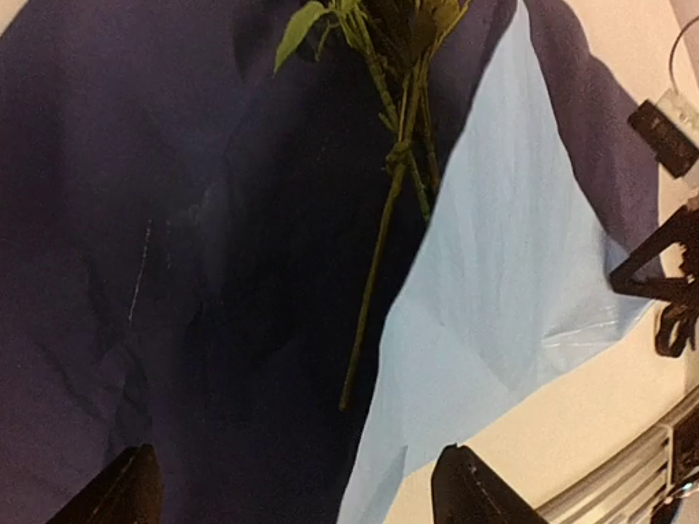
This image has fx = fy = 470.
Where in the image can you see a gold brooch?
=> I don't see any gold brooch in this image.
I want the one farther from the camera, the thin green stems located at (394, 187) or the surface at (250, 328). Answer in a sentence.
=> My answer is the thin green stems located at (394, 187).
